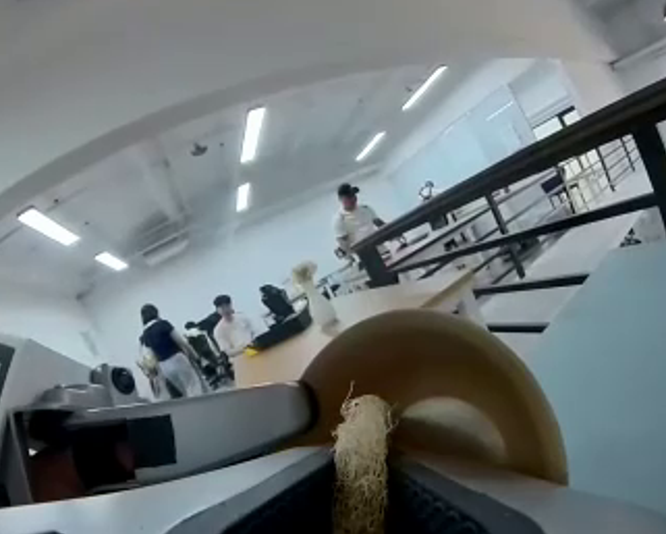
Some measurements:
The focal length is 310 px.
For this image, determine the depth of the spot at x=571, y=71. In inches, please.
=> 149.8 in
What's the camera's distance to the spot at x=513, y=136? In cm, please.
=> 477.2 cm
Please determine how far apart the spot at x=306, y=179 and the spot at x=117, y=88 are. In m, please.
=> 4.583 m
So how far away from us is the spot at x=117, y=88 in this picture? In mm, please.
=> 1495 mm
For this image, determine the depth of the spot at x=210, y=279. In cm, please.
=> 564.8 cm
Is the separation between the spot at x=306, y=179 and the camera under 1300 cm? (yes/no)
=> yes
